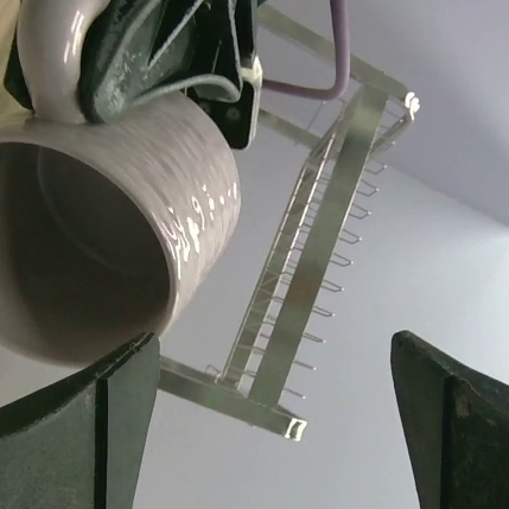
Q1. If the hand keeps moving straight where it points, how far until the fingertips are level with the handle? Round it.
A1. 2 inches

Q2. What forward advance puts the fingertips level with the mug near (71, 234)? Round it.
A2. 3 inches

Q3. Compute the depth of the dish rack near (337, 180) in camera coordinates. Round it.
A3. 19 inches

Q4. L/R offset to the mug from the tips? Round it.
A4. left 4 inches

